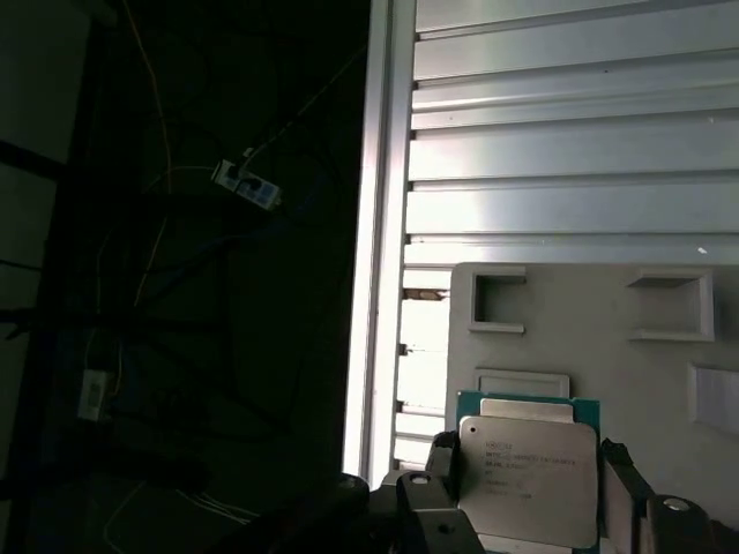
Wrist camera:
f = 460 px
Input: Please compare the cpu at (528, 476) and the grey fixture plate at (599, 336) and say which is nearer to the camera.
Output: cpu
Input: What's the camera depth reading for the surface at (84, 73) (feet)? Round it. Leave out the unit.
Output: 5
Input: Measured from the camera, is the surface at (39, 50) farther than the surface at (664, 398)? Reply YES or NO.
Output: YES
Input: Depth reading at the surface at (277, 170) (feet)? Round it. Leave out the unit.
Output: 4
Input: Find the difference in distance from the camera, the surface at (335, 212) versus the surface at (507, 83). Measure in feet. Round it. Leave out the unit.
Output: 3
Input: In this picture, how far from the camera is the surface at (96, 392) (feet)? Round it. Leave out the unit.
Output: 5
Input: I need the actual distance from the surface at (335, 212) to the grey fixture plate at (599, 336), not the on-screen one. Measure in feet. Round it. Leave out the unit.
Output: 3
